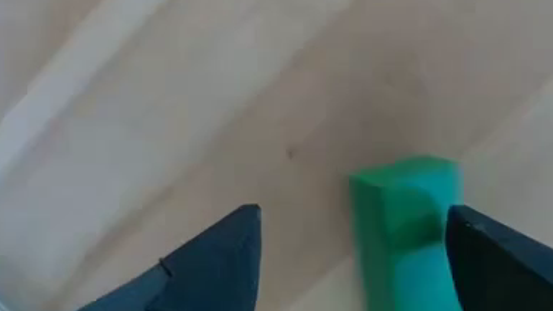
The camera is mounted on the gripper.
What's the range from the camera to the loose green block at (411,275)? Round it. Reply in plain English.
Relative to the camera, the loose green block at (411,275) sits at a depth of 12cm.

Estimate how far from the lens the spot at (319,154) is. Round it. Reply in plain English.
The spot at (319,154) has a depth from the camera of 14cm.

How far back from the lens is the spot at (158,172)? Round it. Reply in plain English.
In this image, the depth of the spot at (158,172) is roughly 15cm.

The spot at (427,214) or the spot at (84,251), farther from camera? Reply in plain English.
Of the pair the spot at (427,214) and the spot at (84,251), the one farther out is the spot at (84,251).

